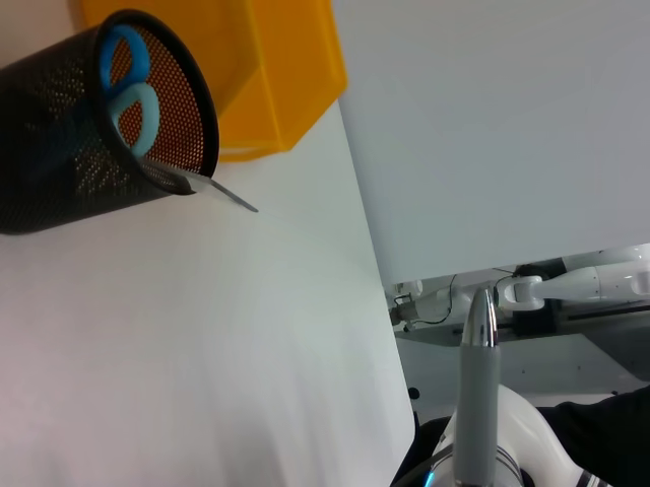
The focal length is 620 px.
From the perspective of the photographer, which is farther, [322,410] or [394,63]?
[394,63]

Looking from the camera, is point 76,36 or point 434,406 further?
point 434,406

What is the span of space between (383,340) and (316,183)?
0.23 metres

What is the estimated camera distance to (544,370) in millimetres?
1980

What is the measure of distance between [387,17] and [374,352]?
402 mm

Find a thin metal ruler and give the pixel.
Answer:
(212, 185)

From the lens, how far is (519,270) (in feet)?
6.30

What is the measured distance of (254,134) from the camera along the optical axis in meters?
0.47

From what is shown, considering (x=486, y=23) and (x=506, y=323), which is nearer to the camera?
(x=486, y=23)

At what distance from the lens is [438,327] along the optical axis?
2.06m

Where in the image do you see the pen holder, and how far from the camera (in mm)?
(61, 152), 262 mm

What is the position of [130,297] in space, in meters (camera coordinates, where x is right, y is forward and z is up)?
(-0.114, 0.379, -0.032)

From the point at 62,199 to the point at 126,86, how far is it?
68 millimetres

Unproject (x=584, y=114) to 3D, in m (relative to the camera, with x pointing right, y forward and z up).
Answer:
(0.295, 0.692, 0.146)

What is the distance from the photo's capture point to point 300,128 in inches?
18.51

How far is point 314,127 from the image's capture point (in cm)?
69.3

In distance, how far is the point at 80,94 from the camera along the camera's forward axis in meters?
0.25

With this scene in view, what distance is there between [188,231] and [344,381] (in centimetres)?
27.5

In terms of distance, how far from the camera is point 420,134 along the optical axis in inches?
30.05
